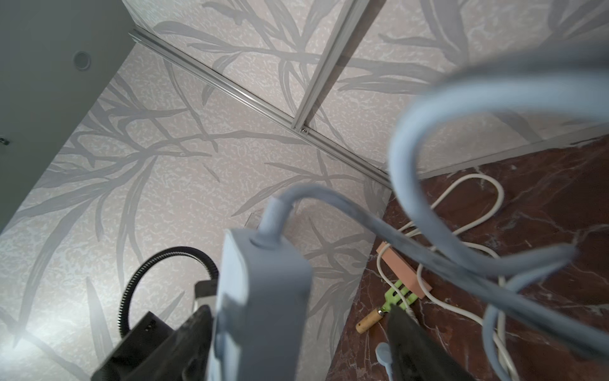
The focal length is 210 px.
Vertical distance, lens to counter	38 cm
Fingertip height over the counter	35 cm
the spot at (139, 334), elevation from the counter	43 cm
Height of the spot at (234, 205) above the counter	45 cm
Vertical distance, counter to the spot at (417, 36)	27 cm
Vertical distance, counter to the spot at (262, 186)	39 cm
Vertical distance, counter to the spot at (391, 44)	30 cm
